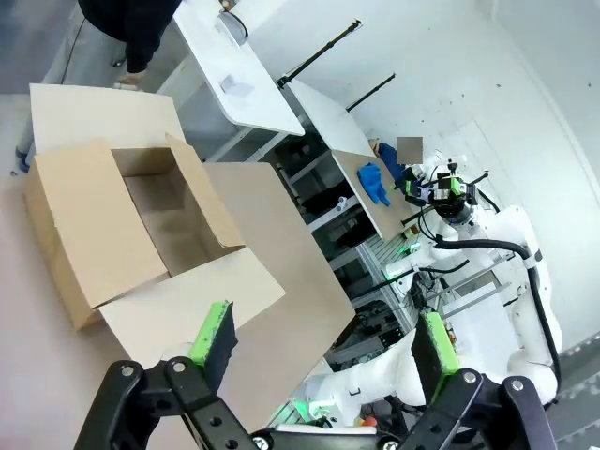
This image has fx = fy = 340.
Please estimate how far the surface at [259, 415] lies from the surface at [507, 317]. 1582 millimeters
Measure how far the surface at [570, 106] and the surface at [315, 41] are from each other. 2329 millimeters
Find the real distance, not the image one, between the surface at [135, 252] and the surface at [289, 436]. 430 millimeters
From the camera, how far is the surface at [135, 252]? 437 millimeters
